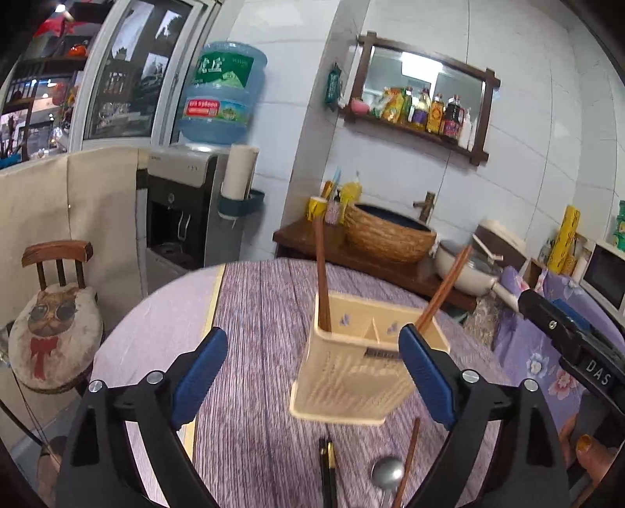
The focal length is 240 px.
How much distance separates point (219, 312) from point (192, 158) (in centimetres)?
48.7

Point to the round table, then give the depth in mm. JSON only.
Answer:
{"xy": [265, 312], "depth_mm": 430}

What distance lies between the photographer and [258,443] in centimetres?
20.7

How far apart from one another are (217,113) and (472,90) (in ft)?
3.886

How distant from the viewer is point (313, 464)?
0.196 meters

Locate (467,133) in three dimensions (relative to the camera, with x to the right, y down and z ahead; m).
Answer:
(0.703, -0.588, 0.806)

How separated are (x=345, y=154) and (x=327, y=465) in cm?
119.7

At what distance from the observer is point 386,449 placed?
22.5 cm

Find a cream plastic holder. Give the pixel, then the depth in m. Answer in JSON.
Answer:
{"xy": [367, 367], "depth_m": 0.205}

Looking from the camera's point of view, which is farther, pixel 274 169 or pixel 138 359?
pixel 274 169

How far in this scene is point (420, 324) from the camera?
0.813 feet

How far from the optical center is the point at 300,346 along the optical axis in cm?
37.0

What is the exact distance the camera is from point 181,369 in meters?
0.072

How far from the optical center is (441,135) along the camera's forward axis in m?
0.843

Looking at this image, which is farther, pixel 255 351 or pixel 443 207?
pixel 443 207

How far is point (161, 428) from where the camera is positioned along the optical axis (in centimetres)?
4.4

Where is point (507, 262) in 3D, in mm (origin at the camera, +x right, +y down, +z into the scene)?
(828, 1, 772)

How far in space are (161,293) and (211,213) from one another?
0.395 meters

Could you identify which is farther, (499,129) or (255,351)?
(499,129)
